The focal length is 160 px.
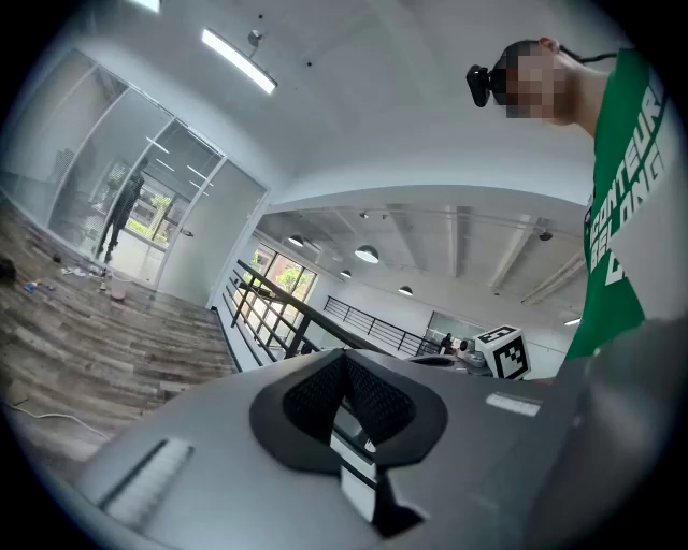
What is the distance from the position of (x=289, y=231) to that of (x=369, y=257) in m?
4.073

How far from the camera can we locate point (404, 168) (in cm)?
121.7

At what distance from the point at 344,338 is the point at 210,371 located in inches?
51.31

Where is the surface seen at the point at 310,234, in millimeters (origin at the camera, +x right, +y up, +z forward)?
(-1400, 1573, 6583)

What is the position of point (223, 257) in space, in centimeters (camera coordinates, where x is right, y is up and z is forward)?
(-196.9, 24.5, 228.5)

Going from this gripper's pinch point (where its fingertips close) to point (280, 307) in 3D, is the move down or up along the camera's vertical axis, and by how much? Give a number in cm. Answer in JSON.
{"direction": "down", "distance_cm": 160.0}

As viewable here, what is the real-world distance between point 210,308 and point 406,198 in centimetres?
317.8

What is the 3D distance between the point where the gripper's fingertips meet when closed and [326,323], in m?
1.025

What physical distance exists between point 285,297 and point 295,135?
2978 mm

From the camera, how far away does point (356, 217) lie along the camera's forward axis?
4.583 meters

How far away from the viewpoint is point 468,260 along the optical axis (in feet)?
13.630

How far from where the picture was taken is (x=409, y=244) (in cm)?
478.7

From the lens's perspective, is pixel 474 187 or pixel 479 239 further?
pixel 479 239

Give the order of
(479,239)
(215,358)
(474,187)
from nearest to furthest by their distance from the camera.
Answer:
(474,187) < (215,358) < (479,239)

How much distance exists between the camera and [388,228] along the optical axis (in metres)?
4.469

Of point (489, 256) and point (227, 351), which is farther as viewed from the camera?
point (489, 256)

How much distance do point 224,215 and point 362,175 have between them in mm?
2188

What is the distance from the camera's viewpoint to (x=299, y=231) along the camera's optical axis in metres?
6.311

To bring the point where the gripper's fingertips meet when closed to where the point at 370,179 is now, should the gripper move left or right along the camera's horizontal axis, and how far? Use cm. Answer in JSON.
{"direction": "right", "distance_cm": 24.1}

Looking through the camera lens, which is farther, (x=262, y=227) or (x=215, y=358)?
(x=262, y=227)

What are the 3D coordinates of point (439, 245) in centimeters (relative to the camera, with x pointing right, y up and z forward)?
(272.3, 76.8, 420.3)

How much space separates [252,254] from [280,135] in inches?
166.13

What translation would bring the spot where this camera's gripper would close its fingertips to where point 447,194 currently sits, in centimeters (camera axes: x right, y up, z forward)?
(74.1, 61.2, 87.4)

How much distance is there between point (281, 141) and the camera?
2.353 m

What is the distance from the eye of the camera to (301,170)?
2.746 metres

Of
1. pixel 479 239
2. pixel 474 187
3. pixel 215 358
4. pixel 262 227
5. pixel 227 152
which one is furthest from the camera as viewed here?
pixel 262 227

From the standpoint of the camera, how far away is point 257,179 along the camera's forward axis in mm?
2331
